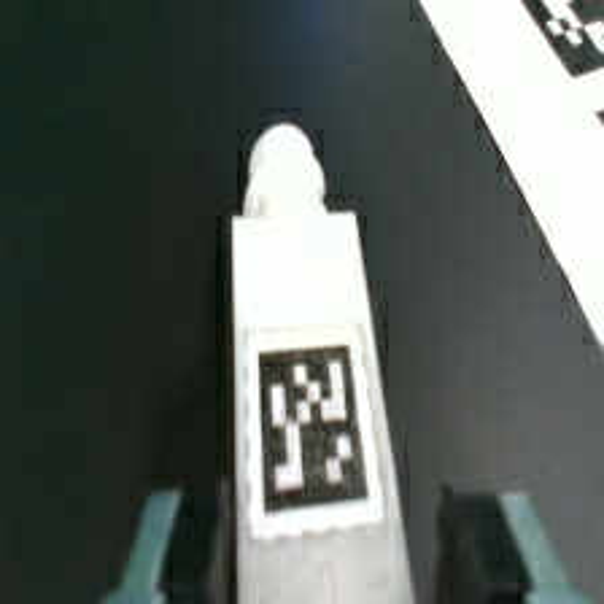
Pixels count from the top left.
Q: Estimate the camera's range to point x=233, y=36.
a. 335 millimetres
b. 178 millimetres
A: b.
Q: distance point x=233, y=36 and point x=457, y=373
a. 188 millimetres
b. 73 millimetres
c. 117 millimetres
A: c.
Q: Work out how far point x=411, y=300 is from the camera's viewpoint.
a. 94 millimetres
b. 136 millimetres
A: b.
Q: Can you tell how far point x=36, y=486 is from the camera?
a. 499 millimetres
b. 229 millimetres
c. 105 millimetres
d. 48 millimetres
A: c.
Q: Distance of point x=430, y=465 from the lens?
a. 247 millimetres
b. 116 millimetres
A: b.
Q: Along the viewing direction, how far away is point x=82, y=327?
a. 122 millimetres
b. 63 millimetres
A: a.
Q: how far point x=82, y=327 from point x=36, y=486
A: 27 millimetres
Q: depth of point x=457, y=373
a. 128 millimetres
b. 62 millimetres
A: a.
